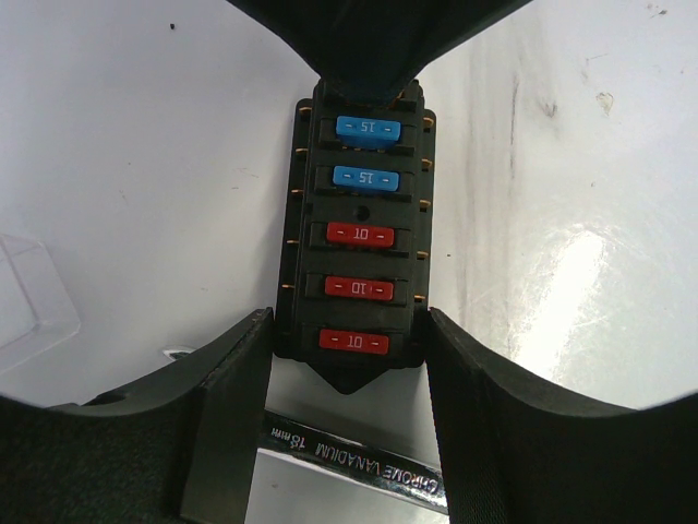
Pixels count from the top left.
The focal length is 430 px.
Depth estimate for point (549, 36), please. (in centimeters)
17.4 centimeters.
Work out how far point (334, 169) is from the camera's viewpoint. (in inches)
5.1 inches.
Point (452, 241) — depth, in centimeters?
16.1 centimeters.
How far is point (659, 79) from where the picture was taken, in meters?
0.173 meters.
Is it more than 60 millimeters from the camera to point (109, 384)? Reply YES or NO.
YES.
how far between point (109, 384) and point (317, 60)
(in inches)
5.1 inches.
